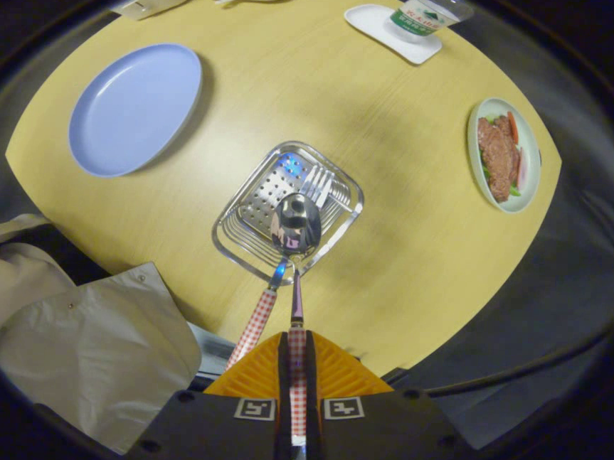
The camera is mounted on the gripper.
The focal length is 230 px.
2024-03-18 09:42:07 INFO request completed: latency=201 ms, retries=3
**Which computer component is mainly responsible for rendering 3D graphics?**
The graphics card (GPU)

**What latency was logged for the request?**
The logged latency was 201 ms.

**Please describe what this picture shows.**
A gripper holds a utensil with a checked handle over a metal tray on a light wooden table, with a blue plate, a dish of meat and a plastic container around it.

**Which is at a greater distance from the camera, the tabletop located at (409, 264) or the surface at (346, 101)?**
Between the surface at (346, 101) and the tabletop located at (409, 264), the one that lies farther from the camera is the tabletop located at (409, 264).

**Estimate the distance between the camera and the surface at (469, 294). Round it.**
From where the picture was taken, the surface at (469, 294) is about 33 cm away.

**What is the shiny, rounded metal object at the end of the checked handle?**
It looks like the bowl of a metal spoon.

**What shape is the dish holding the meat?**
The dish is an elongated oval.

